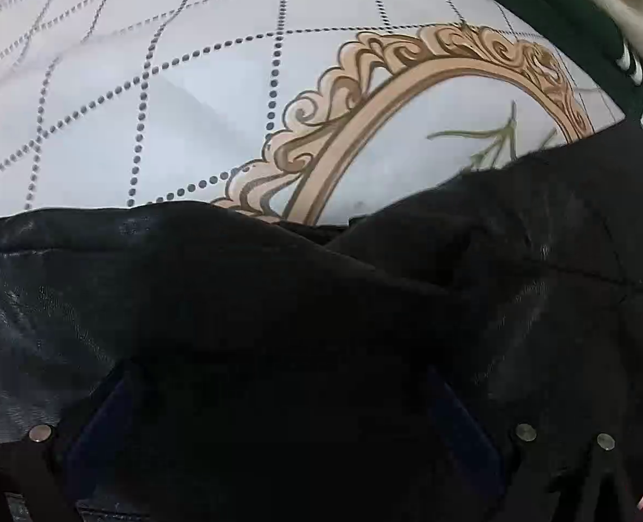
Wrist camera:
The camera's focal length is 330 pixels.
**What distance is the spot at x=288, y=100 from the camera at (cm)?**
Around 17.1cm.

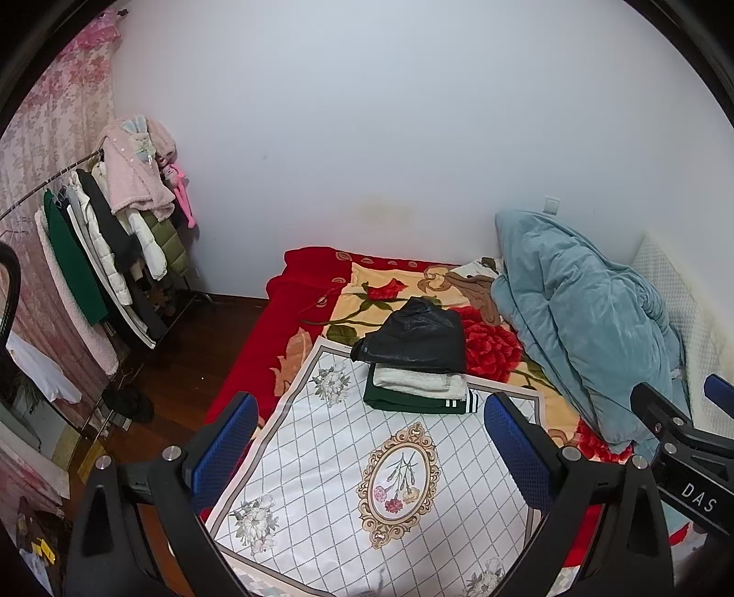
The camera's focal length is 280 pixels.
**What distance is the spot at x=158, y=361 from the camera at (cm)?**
Around 137.6cm.

